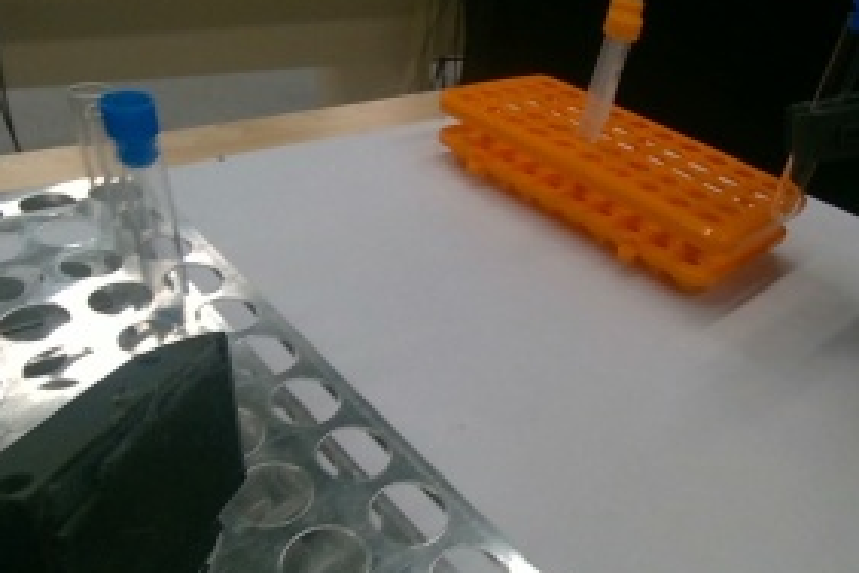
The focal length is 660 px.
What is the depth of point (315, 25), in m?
1.64
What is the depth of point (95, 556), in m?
0.06
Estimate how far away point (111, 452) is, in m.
0.06
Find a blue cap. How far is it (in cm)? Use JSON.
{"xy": [129, 108], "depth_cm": 19.6}
